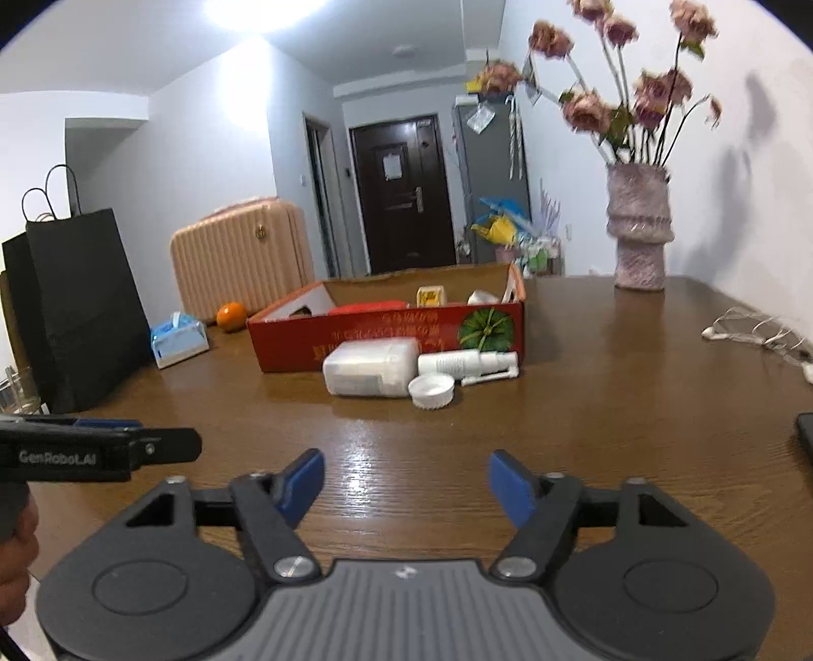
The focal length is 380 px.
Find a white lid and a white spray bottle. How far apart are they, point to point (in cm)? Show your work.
White lid: at (432, 390), depth ≈ 33.0 cm
White spray bottle: at (468, 364), depth ≈ 35.3 cm
Offset in the image plane ≈ 4.2 cm
Depth offset = 35.3 - 33.0 = 2.3 cm
Distance = √(offset in the image plane² + depth offset²) = √(4.2² + 2.3²) = 4.8 cm
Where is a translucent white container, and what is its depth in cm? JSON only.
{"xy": [371, 367], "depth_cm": 34.4}
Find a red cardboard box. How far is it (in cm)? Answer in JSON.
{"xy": [305, 341], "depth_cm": 42.0}
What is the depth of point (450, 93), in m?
3.79
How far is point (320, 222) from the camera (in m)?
3.60
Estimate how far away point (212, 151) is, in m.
2.47
